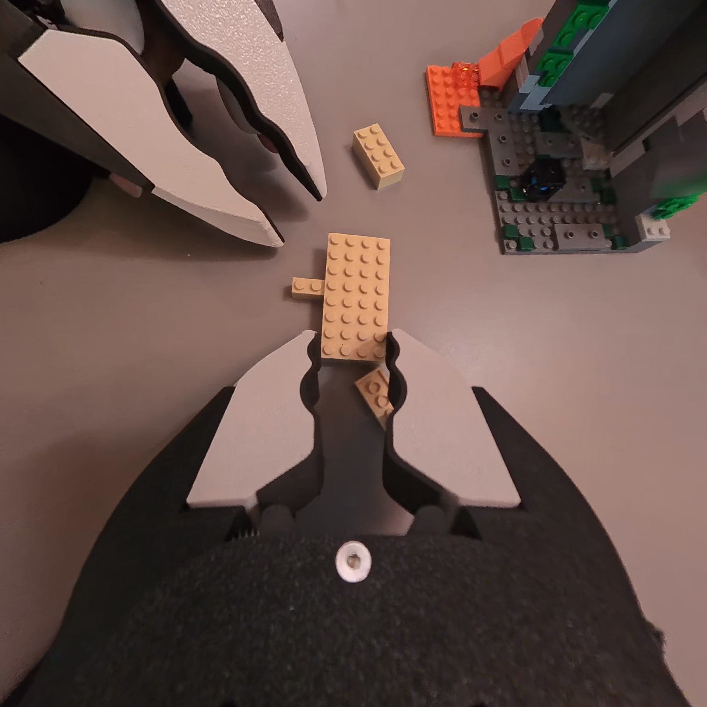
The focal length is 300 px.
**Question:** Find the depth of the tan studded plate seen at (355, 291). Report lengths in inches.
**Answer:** 5.8

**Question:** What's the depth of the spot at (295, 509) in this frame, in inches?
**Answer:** 2.9

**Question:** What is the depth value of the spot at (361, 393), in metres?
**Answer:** 0.148

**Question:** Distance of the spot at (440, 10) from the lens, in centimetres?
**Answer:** 20.4

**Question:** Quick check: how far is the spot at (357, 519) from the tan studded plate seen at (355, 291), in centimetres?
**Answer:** 11.1

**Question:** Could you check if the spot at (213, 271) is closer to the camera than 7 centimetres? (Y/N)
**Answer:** N

